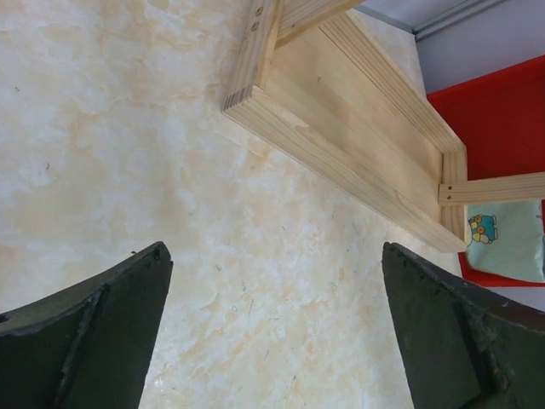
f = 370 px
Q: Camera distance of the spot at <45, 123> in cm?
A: 28.6 cm.
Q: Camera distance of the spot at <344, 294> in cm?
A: 51.3 cm.
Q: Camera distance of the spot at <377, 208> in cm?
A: 58.0 cm.
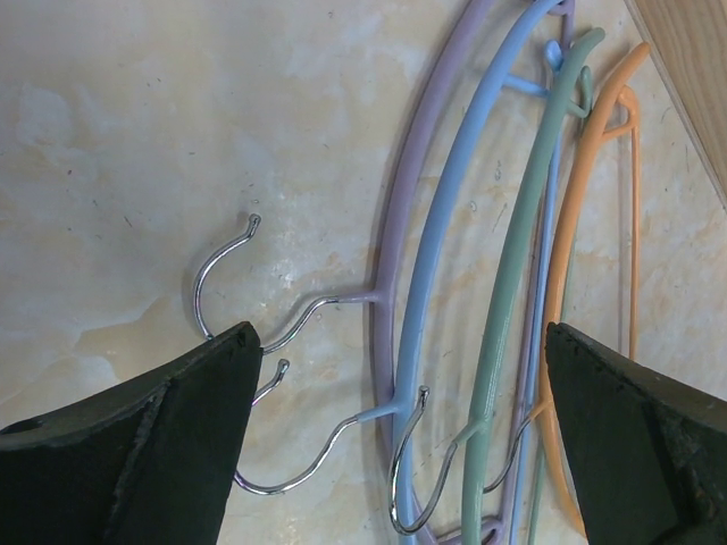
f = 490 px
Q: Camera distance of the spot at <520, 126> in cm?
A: 26.6 cm.
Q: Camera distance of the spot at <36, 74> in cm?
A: 15.1 cm.
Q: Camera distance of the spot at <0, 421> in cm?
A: 16.1 cm.
